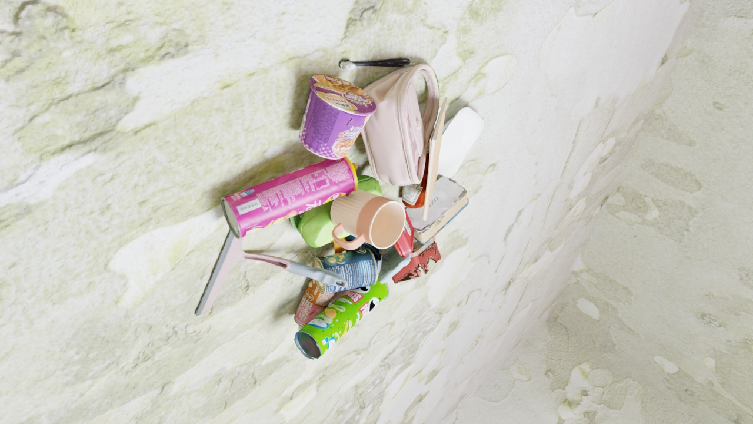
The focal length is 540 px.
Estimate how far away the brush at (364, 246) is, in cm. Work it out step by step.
Edge pixels: (344, 239), (382, 259)
True size across the line of sight ≈ 9.6 cm
Apparent size = sqrt((382 - 344)^2 + (259 - 239)^2) = 43 px
Depth = focal length * true size / apparent size = 540 * 9.6 / 43 = 120.6 cm
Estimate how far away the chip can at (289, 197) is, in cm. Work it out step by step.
Edge pixels: (226, 219), (355, 171)
True size across the line of sight ≈ 22.0 cm
Apparent size = sqrt((355 - 226)^2 + (219 - 171)^2) = 138 px
Depth = focal length * true size / apparent size = 540 * 22.0 / 138 = 86.1 cm
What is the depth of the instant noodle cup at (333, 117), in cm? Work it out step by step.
Edge pixels: (349, 82), (313, 153)
True size across the line of sight ≈ 12.6 cm
Apparent size = sqrt((349 - 313)^2 + (153 - 82)^2) = 80 px
Depth = focal length * true size / apparent size = 540 * 12.6 / 80 = 85.0 cm
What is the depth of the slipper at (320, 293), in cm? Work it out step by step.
Edge pixels: (295, 313), (381, 262)
True size across the line of sight ≈ 23.6 cm
Apparent size = sqrt((381 - 295)^2 + (313 - 262)^2) = 100 px
Depth = focal length * true size / apparent size = 540 * 23.6 / 100 = 127.4 cm
